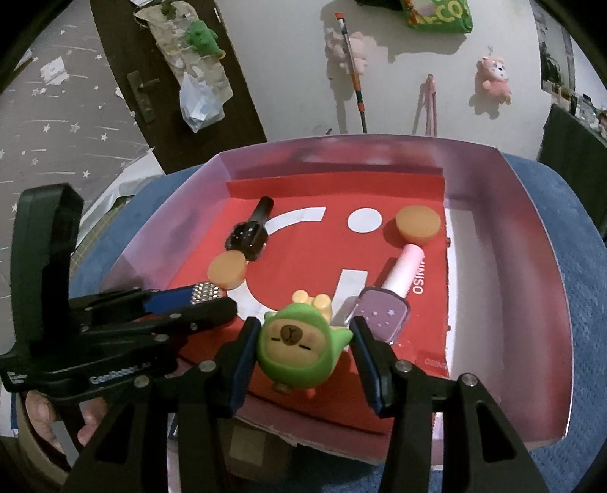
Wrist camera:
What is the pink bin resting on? The bin is resting on a blue, fabric-like surface.
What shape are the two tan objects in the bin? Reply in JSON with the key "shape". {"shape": "round"}
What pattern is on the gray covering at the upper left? It has a pattern of white stars and dashed lines.
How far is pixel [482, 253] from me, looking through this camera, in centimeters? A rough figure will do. 15 cm
